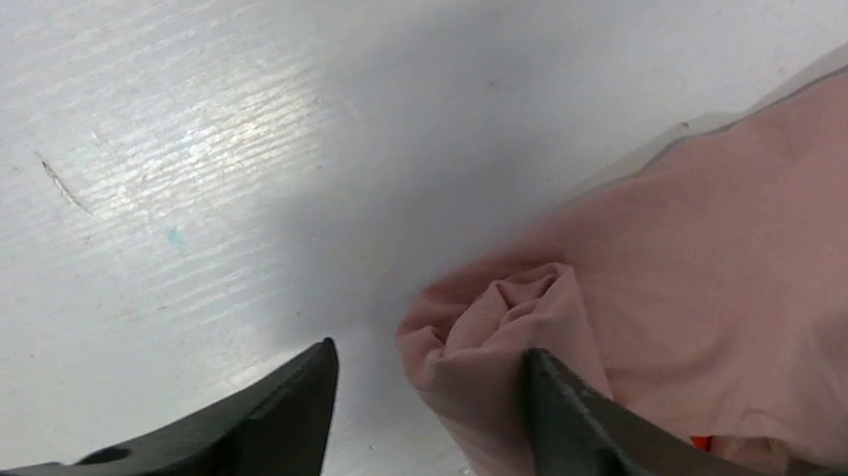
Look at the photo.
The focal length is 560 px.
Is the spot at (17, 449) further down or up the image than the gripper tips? down
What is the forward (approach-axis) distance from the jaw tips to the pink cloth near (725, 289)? 0.038 m
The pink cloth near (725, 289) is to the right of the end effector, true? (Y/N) Y
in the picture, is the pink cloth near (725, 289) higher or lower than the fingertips higher
